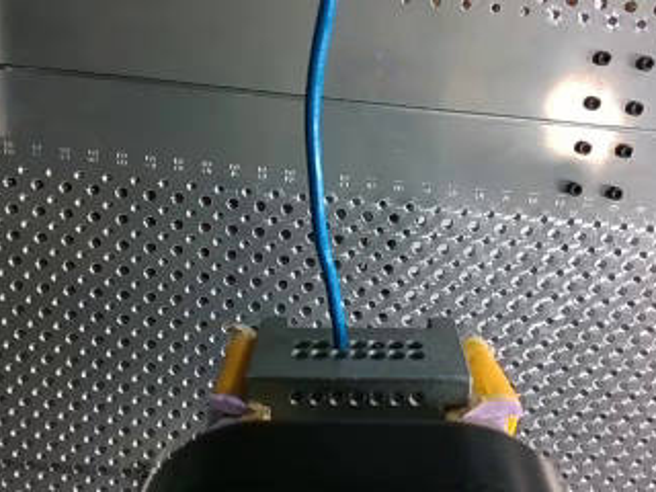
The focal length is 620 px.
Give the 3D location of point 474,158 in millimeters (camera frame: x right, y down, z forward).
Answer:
(105, -63, 442)

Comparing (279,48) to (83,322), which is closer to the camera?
(279,48)

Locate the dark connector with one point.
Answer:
(353,351)

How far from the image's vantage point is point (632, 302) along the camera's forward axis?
0.471m

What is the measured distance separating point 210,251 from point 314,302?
0.088 metres

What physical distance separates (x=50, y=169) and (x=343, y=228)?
21.4 cm

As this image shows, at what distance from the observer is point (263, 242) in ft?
1.522

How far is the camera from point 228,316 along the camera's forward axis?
1.582 ft

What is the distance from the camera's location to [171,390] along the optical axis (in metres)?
0.502

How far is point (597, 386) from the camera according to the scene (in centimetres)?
49.3

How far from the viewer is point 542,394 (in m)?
0.495

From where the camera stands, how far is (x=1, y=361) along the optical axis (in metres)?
0.498

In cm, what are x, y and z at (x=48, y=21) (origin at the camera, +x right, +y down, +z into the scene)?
(-18.6, -14.9, 42.4)

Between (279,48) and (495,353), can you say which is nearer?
(279,48)

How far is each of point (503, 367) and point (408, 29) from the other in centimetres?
26.8

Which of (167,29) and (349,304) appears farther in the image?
(349,304)

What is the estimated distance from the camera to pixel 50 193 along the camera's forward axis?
458 millimetres

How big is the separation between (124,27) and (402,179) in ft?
0.706
